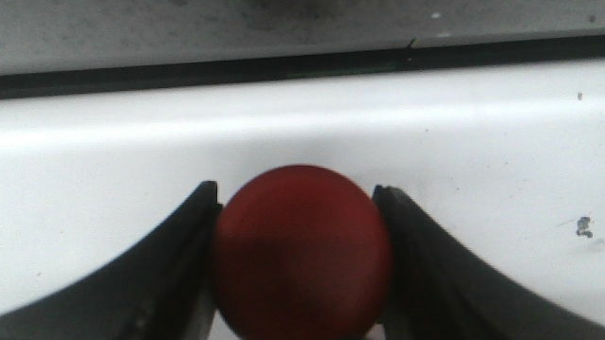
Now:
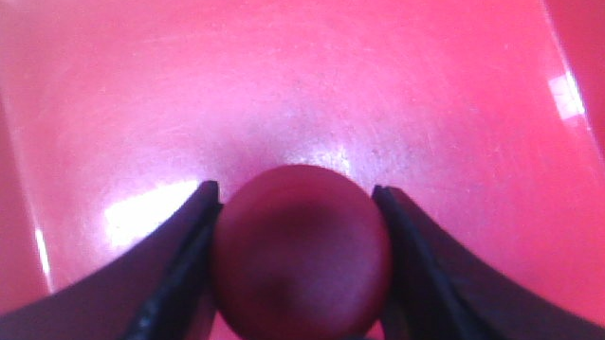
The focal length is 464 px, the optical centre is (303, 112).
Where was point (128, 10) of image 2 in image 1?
out of view
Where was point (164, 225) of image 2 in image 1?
on the gripper
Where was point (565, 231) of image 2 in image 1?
out of view
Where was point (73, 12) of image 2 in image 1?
out of view
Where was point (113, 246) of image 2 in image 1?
out of view
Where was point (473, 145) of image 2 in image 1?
out of view
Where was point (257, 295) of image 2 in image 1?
moved
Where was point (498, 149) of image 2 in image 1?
out of view
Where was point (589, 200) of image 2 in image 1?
out of view
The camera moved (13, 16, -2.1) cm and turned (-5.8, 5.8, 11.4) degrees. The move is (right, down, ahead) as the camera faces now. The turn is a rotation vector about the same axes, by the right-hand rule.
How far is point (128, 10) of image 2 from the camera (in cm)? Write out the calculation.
Match in image 1: out of view, so can't triangulate
Depth ≈ 18.1 cm
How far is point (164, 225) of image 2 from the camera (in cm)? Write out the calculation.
Match in image 1: it moves with the camera, so can't triangulate
Depth ≈ 9.5 cm
